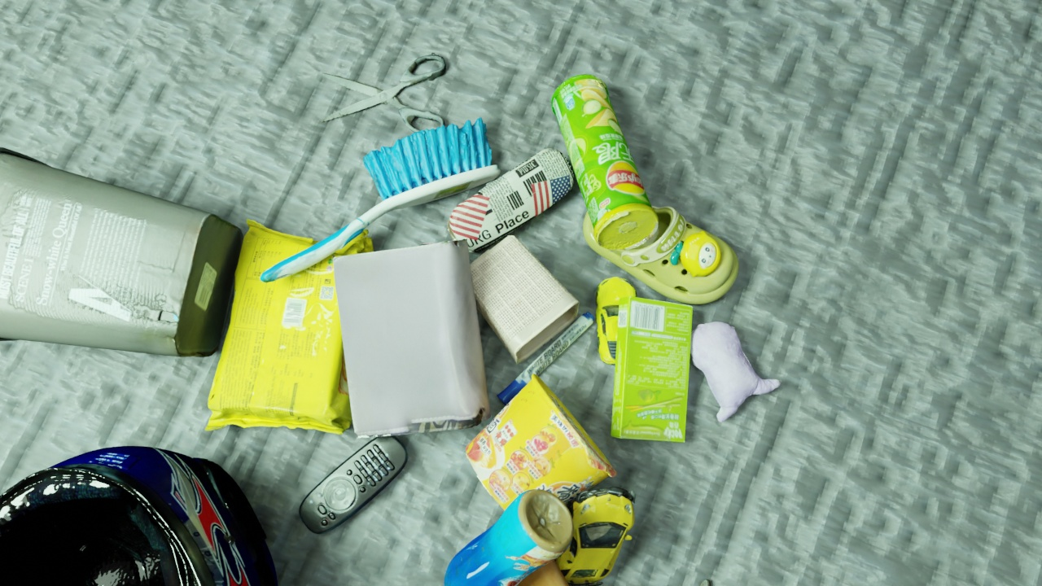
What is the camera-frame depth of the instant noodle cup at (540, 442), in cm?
78.9
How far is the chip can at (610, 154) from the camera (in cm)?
85.8
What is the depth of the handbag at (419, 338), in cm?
80.1
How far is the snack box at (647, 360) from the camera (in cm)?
83.7
